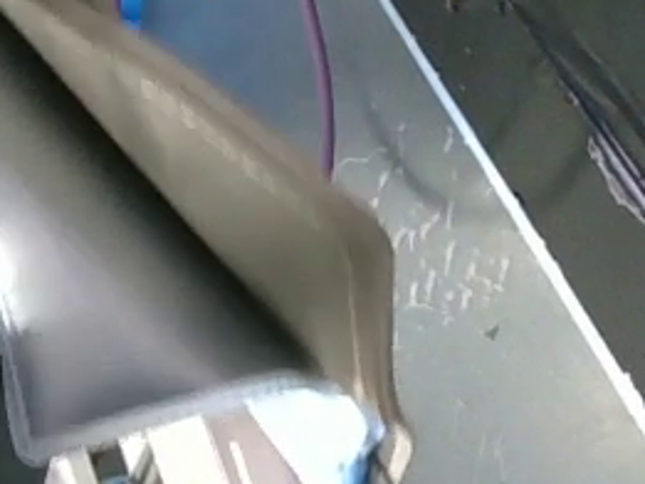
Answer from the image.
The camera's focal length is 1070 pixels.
Which one is less deep in the scene, the point at x=287, y=134 or the point at x=245, y=379?
=> point at x=245, y=379
Which is the closer of the two, the point at x=475, y=379 or the point at x=638, y=428?
=> point at x=638, y=428
How far does the point at x=609, y=250 lie from the point of view of this shot? Report lengths in centimetres. Leave out the unit.
=> 41.0
Range to the point at x=127, y=90? Report lengths in centimetres. Leave out the unit.
=> 10.9
Checking: how far is the point at x=70, y=55 from my camera right now? Report lengths in centimetres. Leave out the unit.
=> 10.8
